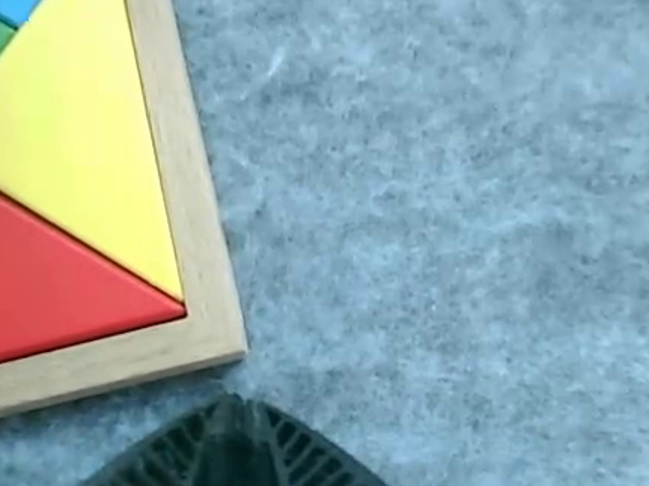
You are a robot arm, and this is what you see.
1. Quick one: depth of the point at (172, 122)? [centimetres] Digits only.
14.8
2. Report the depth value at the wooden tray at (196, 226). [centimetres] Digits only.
14.1
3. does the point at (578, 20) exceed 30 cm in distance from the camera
No.
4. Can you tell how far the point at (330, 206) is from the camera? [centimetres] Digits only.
15.0
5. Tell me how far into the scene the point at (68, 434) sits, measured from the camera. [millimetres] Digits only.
136
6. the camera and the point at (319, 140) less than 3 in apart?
No.
